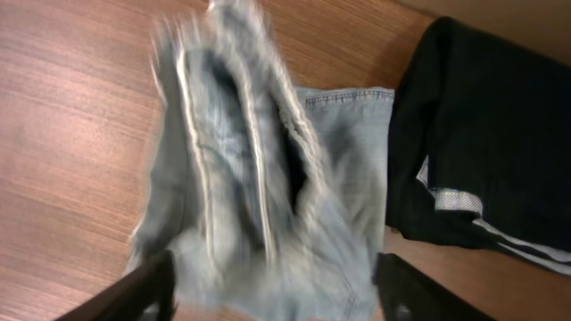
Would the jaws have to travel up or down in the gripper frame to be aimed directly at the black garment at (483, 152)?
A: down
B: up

A

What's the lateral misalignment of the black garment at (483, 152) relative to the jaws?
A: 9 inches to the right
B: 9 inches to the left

A

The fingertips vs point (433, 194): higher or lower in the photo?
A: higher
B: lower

B

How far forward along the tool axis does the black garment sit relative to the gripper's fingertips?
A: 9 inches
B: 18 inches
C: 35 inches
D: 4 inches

A

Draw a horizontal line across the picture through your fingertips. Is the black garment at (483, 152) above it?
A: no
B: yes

B

